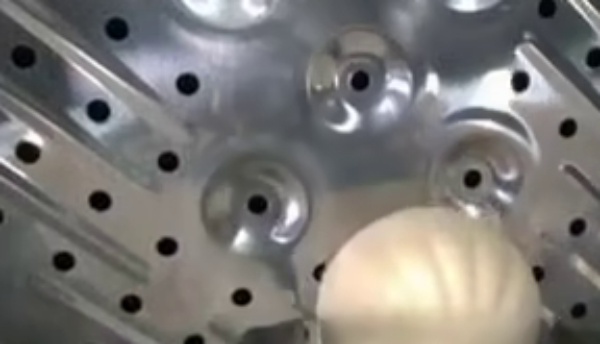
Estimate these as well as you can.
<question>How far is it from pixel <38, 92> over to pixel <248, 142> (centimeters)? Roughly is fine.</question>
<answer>6</answer>
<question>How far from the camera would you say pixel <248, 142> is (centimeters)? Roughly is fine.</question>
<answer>22</answer>
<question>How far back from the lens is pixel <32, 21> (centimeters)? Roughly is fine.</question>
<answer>20</answer>
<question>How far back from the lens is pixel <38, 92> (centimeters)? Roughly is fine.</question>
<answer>21</answer>
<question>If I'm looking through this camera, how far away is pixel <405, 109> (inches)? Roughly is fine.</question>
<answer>9</answer>
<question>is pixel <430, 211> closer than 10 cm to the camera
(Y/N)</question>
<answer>N</answer>
